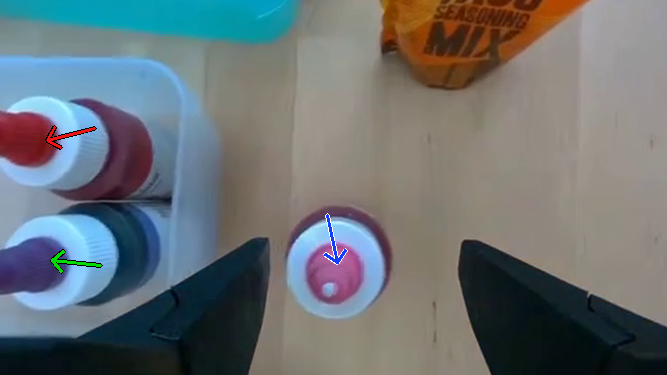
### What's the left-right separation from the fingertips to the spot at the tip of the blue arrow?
Left by 0.7 centimeters.

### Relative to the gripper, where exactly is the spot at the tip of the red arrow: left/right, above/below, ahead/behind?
Left by 8.9 centimeters, then up by 2.6 centimeters, then forward by 1.9 centimeters.

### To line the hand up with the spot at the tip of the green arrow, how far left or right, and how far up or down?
Left by 8.5 centimeters, then down by 0.4 centimeters.

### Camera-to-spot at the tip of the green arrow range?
Roughly 11.6 centimeters.

